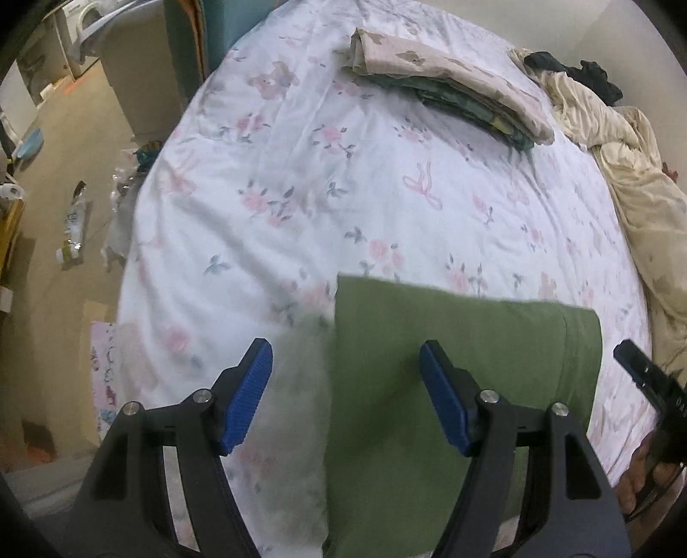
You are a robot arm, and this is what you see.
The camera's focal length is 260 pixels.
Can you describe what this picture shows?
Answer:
A black gripper with blue pads is held over a bed with a patterned sheet, where a green cloth lies in front and folded fabric sits farther back.
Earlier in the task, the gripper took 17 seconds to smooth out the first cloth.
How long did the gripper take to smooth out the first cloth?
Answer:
It took 17 seconds.
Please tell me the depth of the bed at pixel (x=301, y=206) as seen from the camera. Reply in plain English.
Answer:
Somewhere near 21 centimetres.
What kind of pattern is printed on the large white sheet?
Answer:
Pink flowers with leaves
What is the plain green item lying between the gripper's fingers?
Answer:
It is a piece of green cloth.
